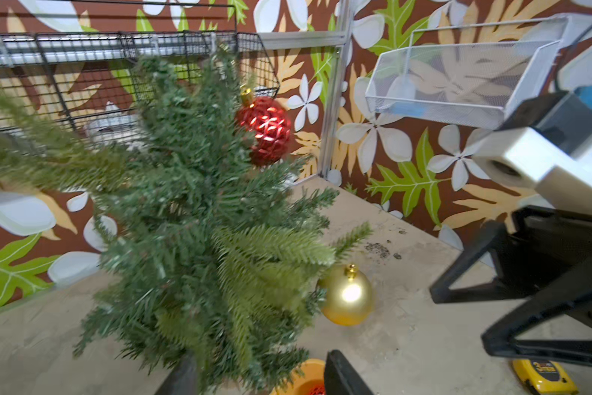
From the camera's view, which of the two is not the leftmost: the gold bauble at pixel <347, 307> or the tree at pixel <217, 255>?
The gold bauble
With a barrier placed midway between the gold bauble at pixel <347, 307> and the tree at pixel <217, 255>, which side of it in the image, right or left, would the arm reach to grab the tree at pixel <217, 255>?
Left
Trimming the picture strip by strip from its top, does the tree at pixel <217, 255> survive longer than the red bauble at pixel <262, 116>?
Yes
